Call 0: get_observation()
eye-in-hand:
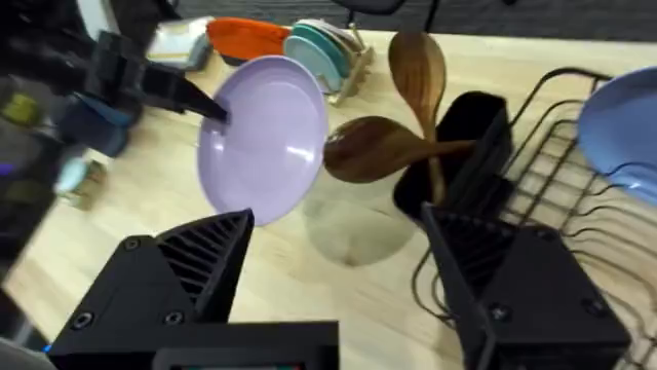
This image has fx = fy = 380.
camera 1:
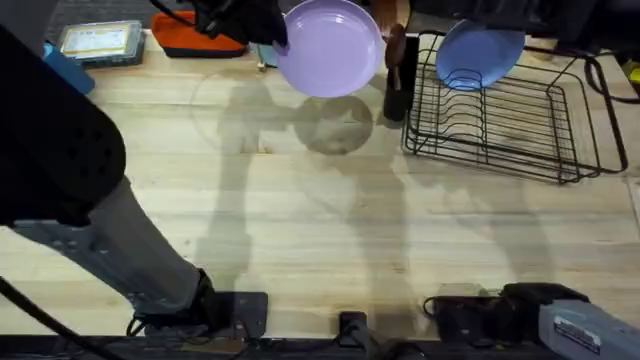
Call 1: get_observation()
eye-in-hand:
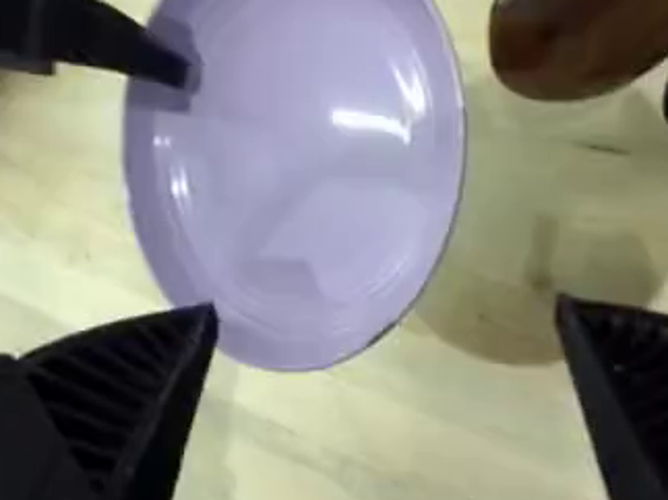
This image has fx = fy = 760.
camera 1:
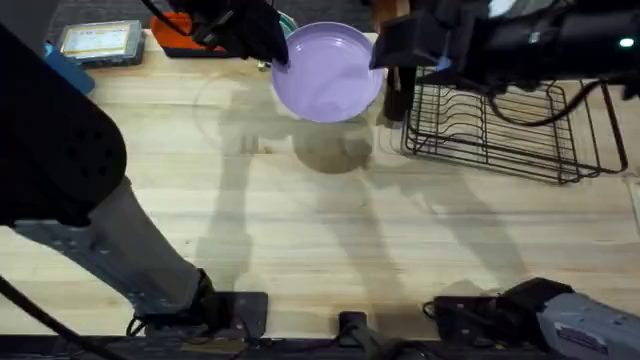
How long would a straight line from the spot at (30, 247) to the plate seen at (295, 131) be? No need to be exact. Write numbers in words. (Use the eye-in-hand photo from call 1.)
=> Five hundred nine millimetres.
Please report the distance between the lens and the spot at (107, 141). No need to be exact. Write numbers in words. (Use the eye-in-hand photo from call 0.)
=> Eight hundred fifty-six millimetres.
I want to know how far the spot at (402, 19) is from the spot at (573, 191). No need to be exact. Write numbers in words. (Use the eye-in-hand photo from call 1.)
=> Two hundred eleven millimetres.
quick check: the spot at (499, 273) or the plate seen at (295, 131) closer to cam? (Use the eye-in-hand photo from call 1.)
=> The plate seen at (295, 131).
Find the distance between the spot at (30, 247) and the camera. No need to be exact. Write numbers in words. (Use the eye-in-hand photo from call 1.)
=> Seven hundred thirty-nine millimetres.
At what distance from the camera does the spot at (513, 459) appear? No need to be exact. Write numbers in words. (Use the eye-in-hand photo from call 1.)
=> Four hundred thirty-five millimetres.
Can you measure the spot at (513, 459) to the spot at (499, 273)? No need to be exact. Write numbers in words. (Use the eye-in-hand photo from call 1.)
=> One hundred ten millimetres.
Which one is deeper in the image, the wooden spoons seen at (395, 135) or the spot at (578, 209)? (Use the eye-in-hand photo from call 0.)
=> The spot at (578, 209).
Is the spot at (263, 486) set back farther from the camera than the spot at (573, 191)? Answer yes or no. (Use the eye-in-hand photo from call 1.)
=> Yes.
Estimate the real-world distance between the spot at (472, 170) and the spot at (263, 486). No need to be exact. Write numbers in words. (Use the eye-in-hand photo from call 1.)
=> Two hundred sixty-four millimetres.
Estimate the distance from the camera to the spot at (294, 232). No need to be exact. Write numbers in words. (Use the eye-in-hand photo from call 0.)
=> Five hundred eighty-three millimetres.
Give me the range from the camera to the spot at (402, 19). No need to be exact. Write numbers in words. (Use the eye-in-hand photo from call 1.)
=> Two hundred sixty-eight millimetres.
